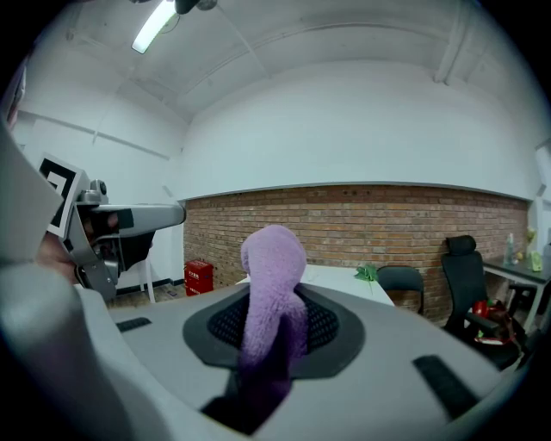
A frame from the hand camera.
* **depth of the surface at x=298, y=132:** 103.3cm
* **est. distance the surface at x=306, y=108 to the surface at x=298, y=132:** 30.0cm
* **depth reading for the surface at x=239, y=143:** 129.2cm
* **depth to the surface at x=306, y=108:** 100.8cm
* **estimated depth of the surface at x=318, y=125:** 96.4cm
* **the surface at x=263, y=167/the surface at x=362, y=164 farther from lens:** the surface at x=263, y=167
